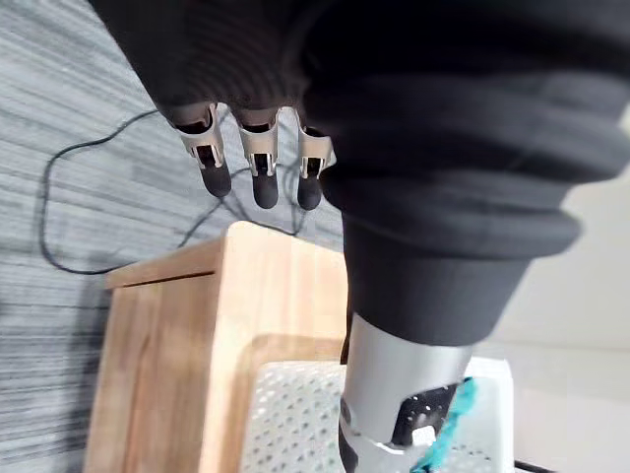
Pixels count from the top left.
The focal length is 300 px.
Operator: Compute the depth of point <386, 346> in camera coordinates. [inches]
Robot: About 2.8 in.
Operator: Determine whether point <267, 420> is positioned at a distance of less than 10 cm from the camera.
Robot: No.
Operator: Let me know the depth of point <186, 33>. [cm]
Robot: About 6.2 cm.
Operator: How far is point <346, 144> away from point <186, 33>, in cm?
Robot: About 4.1 cm.
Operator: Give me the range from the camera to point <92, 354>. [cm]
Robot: About 48.2 cm.
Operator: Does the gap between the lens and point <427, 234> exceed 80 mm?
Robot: No.
